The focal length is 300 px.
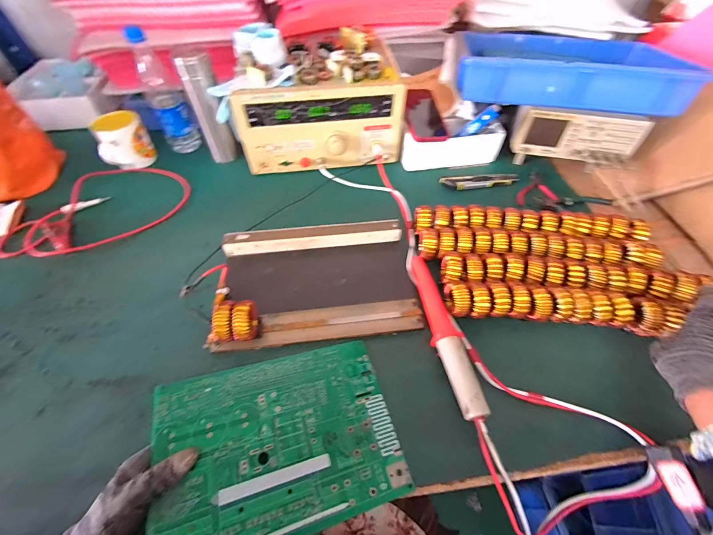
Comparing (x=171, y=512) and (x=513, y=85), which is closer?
(x=171, y=512)

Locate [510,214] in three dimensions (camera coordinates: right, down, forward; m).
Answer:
(0.264, -0.091, 0.522)

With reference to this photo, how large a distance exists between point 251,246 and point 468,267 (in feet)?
1.15

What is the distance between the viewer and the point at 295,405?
1.189 ft

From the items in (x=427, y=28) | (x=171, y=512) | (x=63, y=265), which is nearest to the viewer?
(x=171, y=512)

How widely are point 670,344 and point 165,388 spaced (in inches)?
22.83

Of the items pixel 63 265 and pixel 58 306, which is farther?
pixel 63 265

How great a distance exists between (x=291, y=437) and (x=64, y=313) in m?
0.39

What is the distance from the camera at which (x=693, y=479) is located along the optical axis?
29.4 centimetres

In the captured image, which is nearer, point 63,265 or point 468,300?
point 468,300

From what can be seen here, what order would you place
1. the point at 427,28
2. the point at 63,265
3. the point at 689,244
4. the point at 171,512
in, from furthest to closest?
the point at 427,28 → the point at 689,244 → the point at 63,265 → the point at 171,512

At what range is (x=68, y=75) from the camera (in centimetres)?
70.4

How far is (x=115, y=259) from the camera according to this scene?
477 mm

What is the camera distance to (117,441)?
353 mm

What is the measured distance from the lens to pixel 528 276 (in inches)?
18.04

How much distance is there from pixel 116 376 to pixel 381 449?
35.1cm

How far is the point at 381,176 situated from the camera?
2.026 feet

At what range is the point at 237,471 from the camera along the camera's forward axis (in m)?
0.31

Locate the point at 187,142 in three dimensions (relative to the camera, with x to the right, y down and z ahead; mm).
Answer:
(-389, -288, 700)

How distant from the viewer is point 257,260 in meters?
0.50

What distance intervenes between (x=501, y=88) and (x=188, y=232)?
2.073ft

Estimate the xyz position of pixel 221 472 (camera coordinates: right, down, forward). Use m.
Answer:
(-0.137, 0.208, 0.309)

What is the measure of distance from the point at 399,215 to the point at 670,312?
16.24 inches
